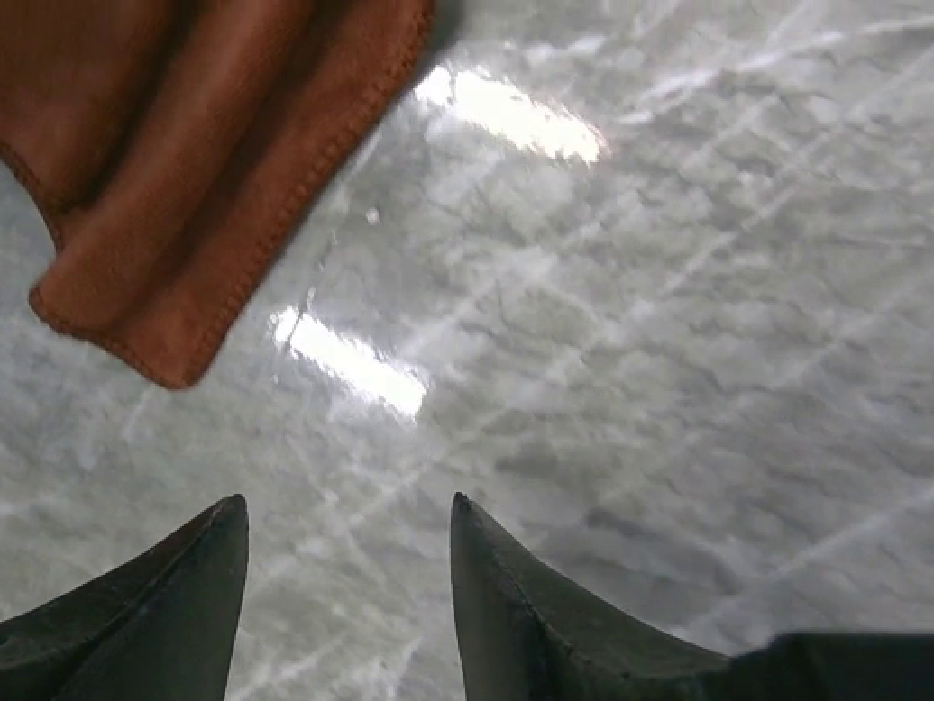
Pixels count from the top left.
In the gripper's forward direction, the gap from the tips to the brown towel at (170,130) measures 10 centimetres.
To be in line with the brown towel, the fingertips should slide 5 centimetres left.
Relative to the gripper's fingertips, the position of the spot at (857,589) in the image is lower.
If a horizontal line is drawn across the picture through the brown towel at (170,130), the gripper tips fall below it.
